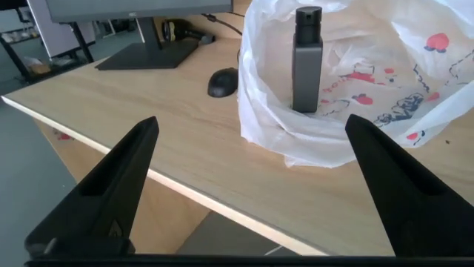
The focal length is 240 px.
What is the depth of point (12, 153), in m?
2.084
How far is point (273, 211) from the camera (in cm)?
22.8
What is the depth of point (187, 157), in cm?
30.6
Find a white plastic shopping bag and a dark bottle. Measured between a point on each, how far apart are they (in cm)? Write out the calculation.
White plastic shopping bag: pixel (370, 96), depth ≈ 37.3 cm
Dark bottle: pixel (307, 63), depth ≈ 31.5 cm
Offset in the image plane ≈ 12.1 cm
Depth offset = 37.3 - 31.5 = 5.8 cm
Straight-line distance = √(offset in the image plane² + depth offset²) = √(12.1² + 5.8²) = 13.4 cm
